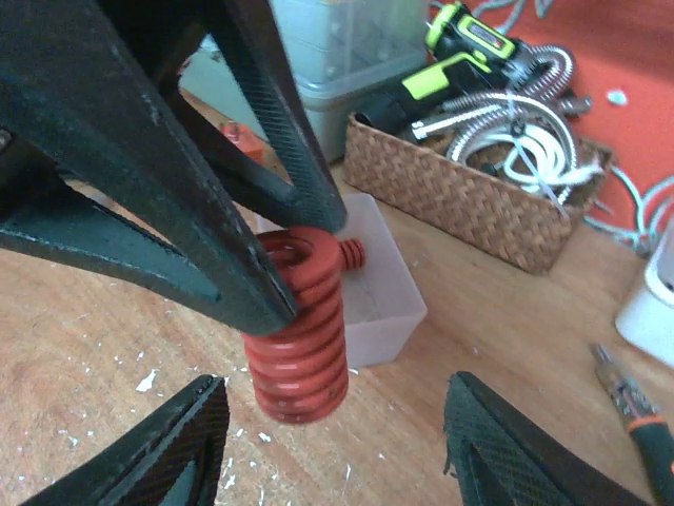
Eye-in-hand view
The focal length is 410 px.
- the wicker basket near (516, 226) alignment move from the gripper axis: Right: 17.0 cm and down: 8.3 cm
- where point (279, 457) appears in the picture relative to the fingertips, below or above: Below
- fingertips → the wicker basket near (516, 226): 35.0 cm
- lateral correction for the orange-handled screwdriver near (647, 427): Right
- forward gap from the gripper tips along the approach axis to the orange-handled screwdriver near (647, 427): 13.8 cm
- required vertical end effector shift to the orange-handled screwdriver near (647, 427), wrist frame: Down: 17.3 cm
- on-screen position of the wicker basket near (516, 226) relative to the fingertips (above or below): Above
